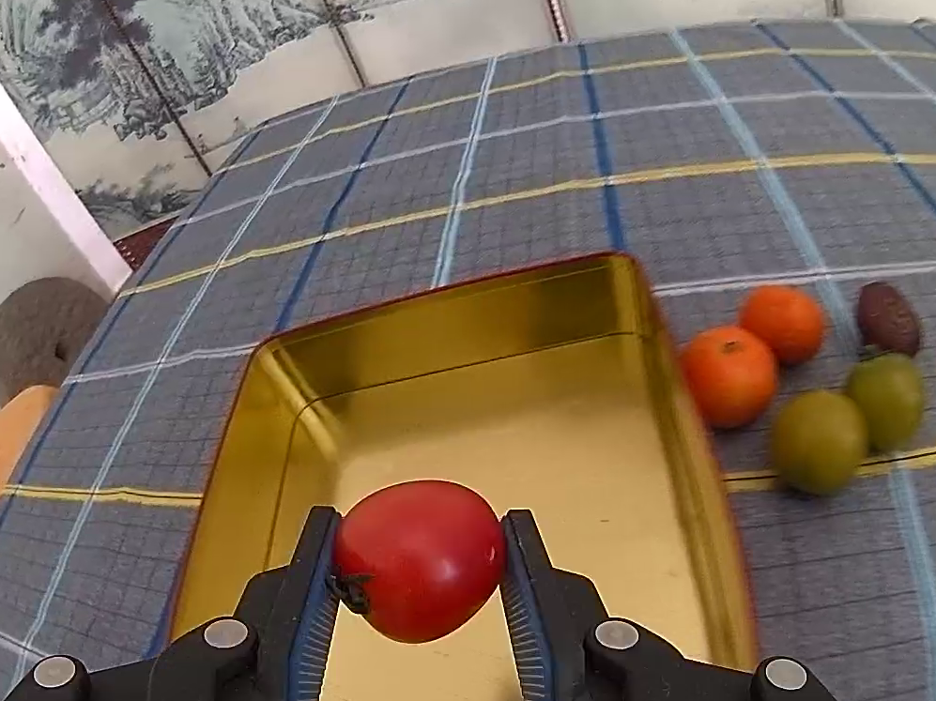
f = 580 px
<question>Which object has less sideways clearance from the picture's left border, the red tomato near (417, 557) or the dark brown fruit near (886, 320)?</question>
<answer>the red tomato</answer>
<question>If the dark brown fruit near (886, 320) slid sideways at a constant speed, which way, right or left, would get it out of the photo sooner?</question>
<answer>right</answer>
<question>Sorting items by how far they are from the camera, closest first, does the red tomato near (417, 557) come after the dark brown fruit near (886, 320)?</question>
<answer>no</answer>
